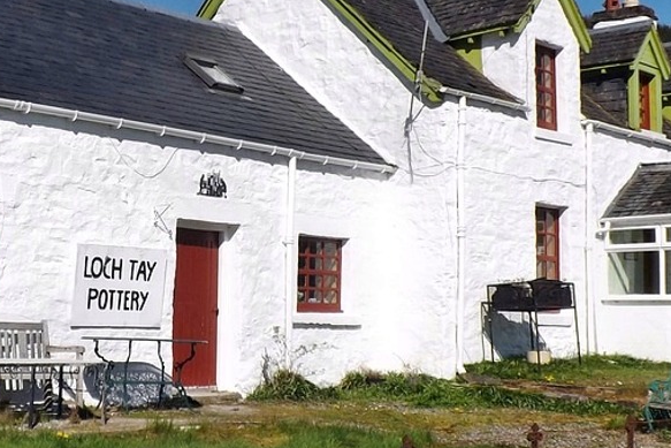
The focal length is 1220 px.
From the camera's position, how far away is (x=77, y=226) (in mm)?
13532

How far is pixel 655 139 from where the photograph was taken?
2250 centimetres

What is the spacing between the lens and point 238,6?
2009cm

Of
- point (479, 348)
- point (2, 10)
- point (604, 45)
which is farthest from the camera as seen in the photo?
point (604, 45)

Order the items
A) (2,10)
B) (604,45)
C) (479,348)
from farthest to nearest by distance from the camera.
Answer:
(604,45), (479,348), (2,10)

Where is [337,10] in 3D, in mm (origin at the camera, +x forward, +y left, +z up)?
(18532, -35, 3239)

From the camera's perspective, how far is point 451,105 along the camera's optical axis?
17681 mm

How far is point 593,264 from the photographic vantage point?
2058 cm

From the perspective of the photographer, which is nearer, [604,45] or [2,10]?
[2,10]

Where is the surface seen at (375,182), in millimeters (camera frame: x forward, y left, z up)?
(17545, -577, 595)

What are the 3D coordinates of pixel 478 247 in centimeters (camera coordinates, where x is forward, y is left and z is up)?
(1809, -210, -34)

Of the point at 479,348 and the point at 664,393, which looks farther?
the point at 479,348

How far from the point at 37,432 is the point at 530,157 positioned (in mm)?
10867

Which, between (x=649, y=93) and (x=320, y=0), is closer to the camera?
(x=320, y=0)

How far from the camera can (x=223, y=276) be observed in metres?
15.4

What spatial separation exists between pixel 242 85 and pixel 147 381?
4.89 metres

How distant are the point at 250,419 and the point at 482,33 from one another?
8759 millimetres

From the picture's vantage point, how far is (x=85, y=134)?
1359 cm

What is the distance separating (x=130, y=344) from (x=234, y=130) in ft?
10.3

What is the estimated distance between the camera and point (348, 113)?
18.2m

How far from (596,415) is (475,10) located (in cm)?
775

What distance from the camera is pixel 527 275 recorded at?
62.4 feet

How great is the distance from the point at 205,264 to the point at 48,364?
4329 mm
